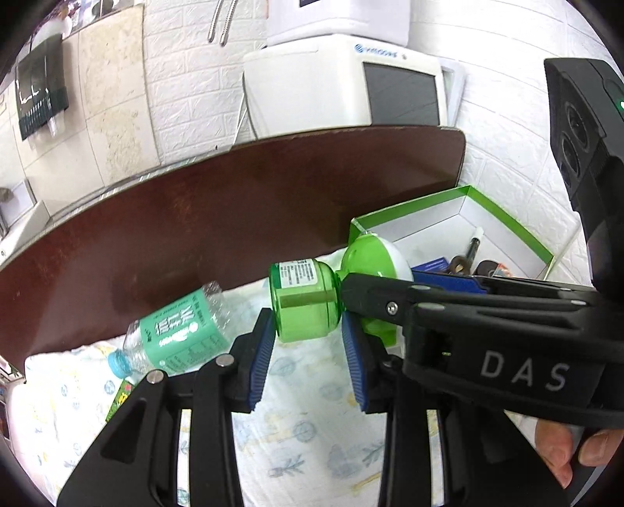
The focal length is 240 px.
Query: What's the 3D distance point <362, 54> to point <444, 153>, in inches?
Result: 7
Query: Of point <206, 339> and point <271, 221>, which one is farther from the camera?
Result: point <271, 221>
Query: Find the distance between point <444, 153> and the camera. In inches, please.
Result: 11
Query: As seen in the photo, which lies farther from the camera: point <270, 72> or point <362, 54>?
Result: point <270, 72>
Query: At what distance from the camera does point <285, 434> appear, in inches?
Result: 6
